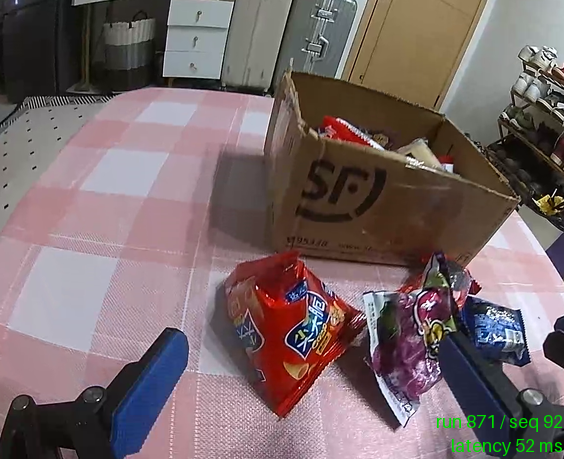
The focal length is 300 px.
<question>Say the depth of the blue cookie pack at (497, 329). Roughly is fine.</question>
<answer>Looking through the camera, the blue cookie pack at (497, 329) is about 201 millimetres away.</answer>
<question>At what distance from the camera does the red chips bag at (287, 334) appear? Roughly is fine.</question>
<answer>The red chips bag at (287, 334) is at a depth of 165 millimetres.</answer>
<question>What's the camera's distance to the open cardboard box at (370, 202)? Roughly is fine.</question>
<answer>Relative to the camera, the open cardboard box at (370, 202) sits at a depth of 218 millimetres.</answer>
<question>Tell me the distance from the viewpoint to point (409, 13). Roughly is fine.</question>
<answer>The photo places point (409, 13) at a depth of 2138 millimetres.</answer>
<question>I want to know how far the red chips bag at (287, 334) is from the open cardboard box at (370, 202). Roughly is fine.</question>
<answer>Between the red chips bag at (287, 334) and the open cardboard box at (370, 202), the distance is 116 millimetres.</answer>
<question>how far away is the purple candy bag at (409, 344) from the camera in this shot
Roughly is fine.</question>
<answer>From the viewpoint of this photo, the purple candy bag at (409, 344) is 172 millimetres away.</answer>
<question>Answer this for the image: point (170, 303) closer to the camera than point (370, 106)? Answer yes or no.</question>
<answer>Yes.</answer>
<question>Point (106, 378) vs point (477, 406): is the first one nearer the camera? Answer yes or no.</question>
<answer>No.</answer>
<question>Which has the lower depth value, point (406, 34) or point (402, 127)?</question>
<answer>Depth-wise, of point (406, 34) and point (402, 127), the nearer is point (402, 127).</answer>
